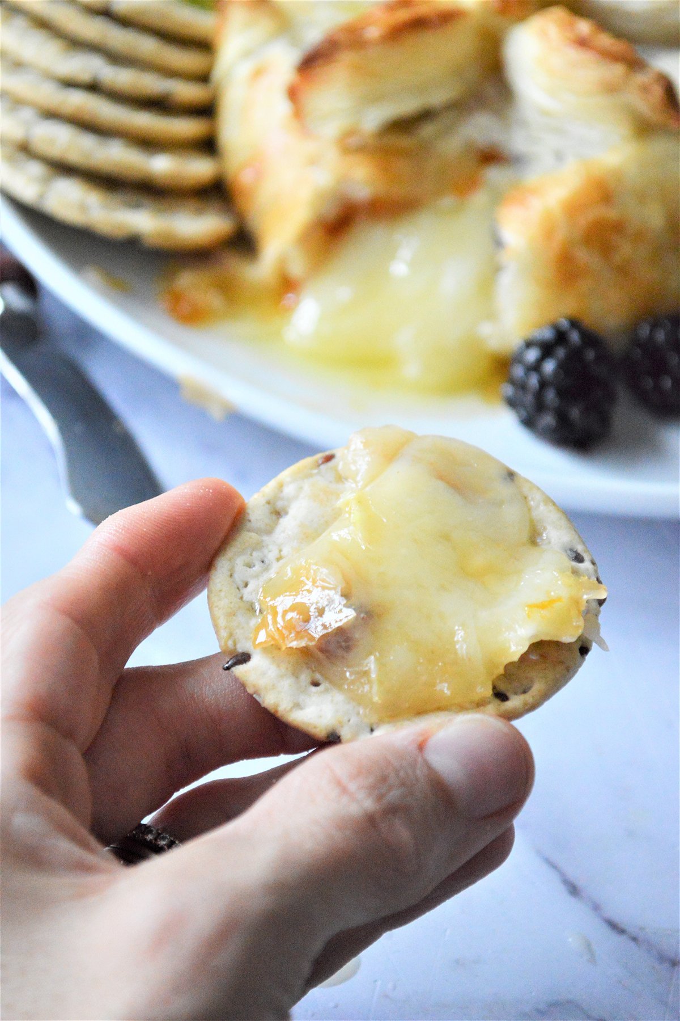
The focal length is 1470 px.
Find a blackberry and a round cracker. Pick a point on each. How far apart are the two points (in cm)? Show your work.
Blackberry: at (563, 385), depth ≈ 29.7 cm
Round cracker: at (294, 672), depth ≈ 20.2 cm
Offset in the image plane ≈ 7.0 cm
Depth offset = 29.7 - 20.2 = 9.5 cm
Total distance = √(offset in the image plane² + depth offset²) = √(7.0² + 9.5²) = 11.8 cm
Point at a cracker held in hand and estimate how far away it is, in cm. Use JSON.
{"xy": [404, 589], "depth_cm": 20.0}
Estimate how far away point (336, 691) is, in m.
0.200
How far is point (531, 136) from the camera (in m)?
0.327
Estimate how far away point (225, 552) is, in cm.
21.5
